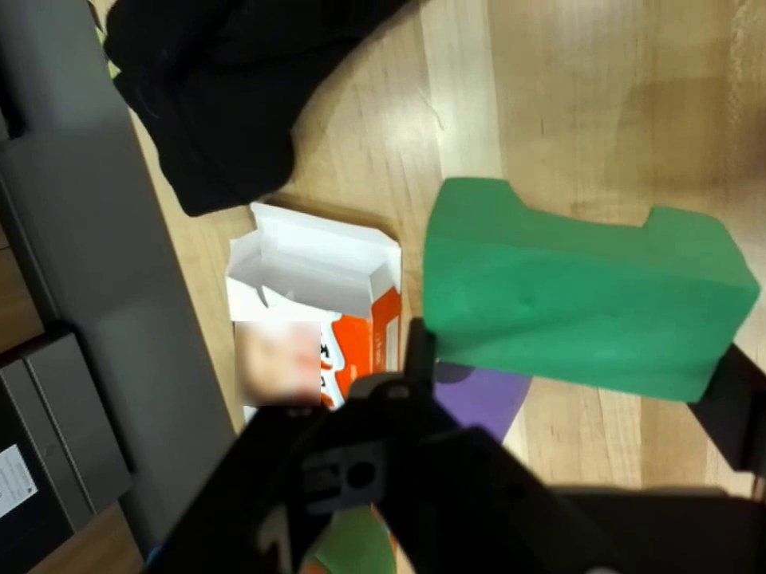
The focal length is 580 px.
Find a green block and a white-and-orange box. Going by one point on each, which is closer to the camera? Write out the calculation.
Green block: at (569, 300), depth ≈ 13.6 cm
White-and-orange box: at (313, 269), depth ≈ 28.0 cm
Comparison: 13.6 < 28.0
Closer: green block
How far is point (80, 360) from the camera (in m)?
2.28
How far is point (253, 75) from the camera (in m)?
0.23
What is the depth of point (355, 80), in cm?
24.5
